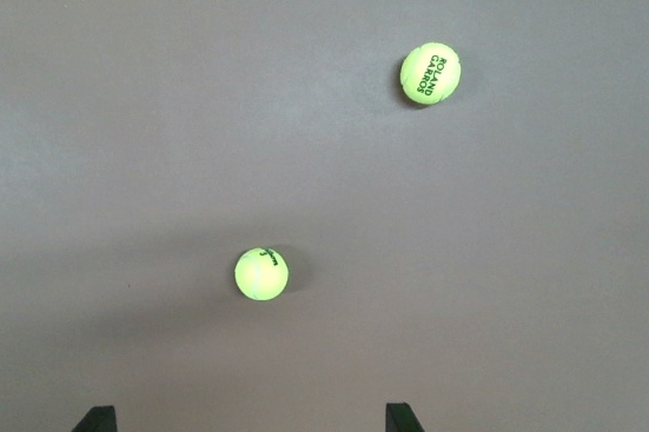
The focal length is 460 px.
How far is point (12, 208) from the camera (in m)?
0.612
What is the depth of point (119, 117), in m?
0.587
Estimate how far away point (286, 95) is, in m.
0.580
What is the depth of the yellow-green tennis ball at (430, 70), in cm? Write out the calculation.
Actual size: about 6.7 cm
Edges: (430, 42), (430, 104)
Size in pixels = 104 - 42 = 62 px
Depth = focal length * actual size / size in pixels = 460 * 6.7 / 62 = 49.7 cm
